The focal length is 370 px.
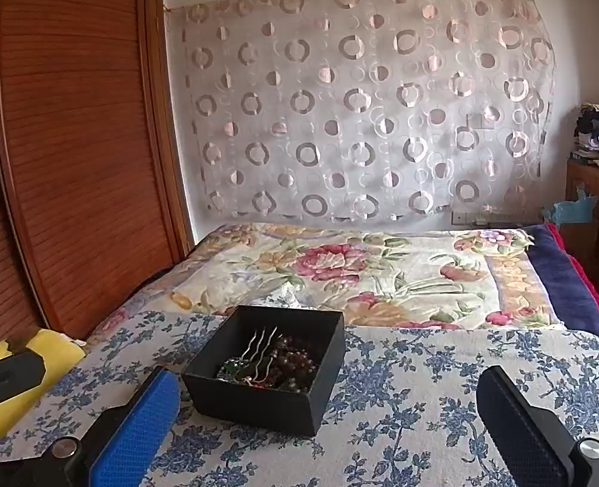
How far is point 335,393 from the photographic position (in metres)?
0.348

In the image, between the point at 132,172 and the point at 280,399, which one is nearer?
the point at 280,399

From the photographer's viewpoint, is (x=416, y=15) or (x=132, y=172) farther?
(x=416, y=15)

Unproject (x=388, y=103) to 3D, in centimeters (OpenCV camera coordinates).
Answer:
(50.1, -81.6, 197.8)

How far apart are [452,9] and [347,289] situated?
5.690ft

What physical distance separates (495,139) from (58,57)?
83.58 inches

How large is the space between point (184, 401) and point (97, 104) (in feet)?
3.622

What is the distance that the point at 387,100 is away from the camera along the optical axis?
197.8cm

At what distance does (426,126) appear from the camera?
1.971 metres

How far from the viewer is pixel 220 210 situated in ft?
8.194

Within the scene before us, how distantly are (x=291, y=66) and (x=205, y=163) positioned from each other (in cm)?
85.2

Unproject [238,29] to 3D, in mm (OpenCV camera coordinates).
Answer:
(-402, -1346, 2022)

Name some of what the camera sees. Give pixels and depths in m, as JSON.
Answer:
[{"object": "hairpins", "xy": [259, 350], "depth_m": 0.400}]

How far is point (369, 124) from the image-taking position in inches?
80.93

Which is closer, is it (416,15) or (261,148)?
(416,15)

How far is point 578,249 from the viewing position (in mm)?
1459

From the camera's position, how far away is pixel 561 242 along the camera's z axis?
1.176m

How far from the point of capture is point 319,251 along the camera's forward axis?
1422mm
